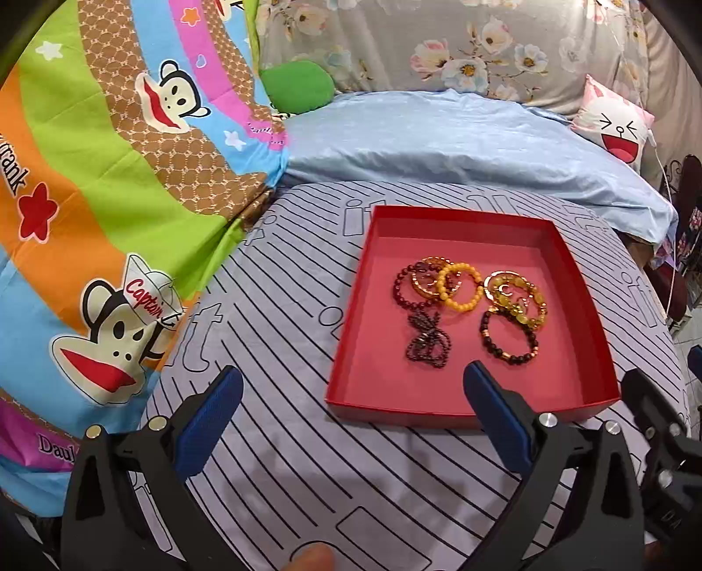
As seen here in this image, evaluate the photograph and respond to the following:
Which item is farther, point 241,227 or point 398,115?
point 398,115

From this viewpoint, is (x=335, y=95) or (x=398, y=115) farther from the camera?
(x=335, y=95)

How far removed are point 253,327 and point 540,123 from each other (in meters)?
1.207

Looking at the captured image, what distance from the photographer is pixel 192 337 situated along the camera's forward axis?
27.9 centimetres

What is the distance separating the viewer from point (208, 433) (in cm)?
7.6

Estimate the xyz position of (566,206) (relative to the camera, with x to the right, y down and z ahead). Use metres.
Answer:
(0.415, -0.152, 0.379)

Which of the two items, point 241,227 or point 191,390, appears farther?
point 241,227

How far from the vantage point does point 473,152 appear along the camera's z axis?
1.582 feet

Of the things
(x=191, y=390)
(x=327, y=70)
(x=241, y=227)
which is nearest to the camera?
(x=191, y=390)

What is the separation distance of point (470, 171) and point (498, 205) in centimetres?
13.7

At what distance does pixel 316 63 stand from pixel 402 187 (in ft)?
3.273

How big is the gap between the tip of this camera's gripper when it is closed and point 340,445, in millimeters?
112

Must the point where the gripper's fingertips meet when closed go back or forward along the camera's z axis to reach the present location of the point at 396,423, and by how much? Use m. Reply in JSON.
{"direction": "forward", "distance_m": 0.060}

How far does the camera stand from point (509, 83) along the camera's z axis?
817 millimetres

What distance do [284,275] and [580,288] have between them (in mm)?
349

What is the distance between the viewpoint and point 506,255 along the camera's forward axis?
30.7 cm

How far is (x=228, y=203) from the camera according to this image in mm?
416

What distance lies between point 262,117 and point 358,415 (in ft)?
2.533

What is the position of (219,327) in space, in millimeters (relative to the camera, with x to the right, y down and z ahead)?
(-152, 48, 286)

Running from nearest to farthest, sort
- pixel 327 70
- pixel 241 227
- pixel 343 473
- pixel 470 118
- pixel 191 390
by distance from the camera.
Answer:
pixel 343 473
pixel 191 390
pixel 241 227
pixel 470 118
pixel 327 70

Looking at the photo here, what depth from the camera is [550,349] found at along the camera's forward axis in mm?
212

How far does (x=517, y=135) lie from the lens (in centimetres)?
58.3

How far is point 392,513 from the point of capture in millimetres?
146

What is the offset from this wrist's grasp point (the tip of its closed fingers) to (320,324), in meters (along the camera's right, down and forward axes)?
(-0.031, 0.005, 0.145)

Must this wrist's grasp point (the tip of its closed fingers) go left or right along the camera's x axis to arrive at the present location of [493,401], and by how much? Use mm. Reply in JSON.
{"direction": "right", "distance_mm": 53}

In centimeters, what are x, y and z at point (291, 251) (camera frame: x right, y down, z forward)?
(-8.0, -4.8, 36.4)

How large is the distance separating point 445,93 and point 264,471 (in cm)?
132.1
